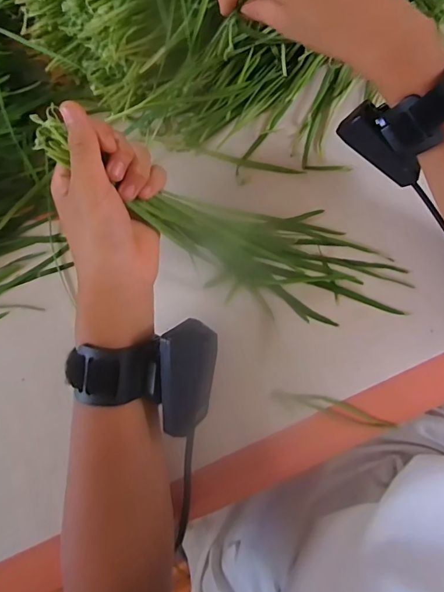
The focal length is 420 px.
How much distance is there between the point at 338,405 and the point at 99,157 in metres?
0.257

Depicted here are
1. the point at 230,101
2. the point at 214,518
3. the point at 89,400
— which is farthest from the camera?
the point at 214,518

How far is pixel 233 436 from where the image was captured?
1.126 feet

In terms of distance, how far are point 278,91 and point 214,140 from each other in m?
0.074

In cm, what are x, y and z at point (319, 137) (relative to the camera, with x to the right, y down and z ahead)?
(8.7, -14.3, 34.8)

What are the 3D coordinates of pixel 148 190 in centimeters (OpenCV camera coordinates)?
(-5.2, -7.6, 28.5)

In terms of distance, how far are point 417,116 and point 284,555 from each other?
346mm

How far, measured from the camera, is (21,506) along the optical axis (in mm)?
350

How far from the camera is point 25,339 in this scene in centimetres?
35.6

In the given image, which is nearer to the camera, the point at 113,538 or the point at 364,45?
the point at 364,45

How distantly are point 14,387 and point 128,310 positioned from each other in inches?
5.63

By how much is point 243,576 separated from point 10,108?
446 mm

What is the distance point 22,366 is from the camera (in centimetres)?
35.7

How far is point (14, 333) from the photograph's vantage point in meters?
0.355

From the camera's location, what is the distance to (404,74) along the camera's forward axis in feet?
0.763

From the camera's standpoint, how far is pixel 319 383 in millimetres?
346

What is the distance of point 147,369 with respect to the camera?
289 millimetres

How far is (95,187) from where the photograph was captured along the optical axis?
25.6 cm

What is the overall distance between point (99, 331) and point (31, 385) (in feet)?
0.400

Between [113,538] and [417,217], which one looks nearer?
[113,538]

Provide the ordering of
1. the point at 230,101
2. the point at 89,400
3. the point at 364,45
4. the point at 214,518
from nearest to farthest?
1. the point at 364,45
2. the point at 89,400
3. the point at 230,101
4. the point at 214,518

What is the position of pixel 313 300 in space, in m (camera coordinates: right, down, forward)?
(0.075, -0.001, 0.346)

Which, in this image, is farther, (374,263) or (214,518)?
(214,518)
